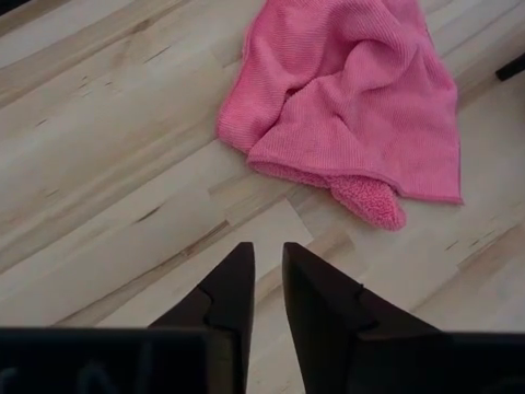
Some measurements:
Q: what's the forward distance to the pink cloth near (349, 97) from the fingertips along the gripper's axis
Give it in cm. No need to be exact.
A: About 19 cm, forward only.
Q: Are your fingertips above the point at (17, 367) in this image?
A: Yes.
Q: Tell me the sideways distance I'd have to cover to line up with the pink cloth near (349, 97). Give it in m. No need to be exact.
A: About 0.08 m to the right.
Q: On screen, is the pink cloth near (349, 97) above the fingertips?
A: Yes.
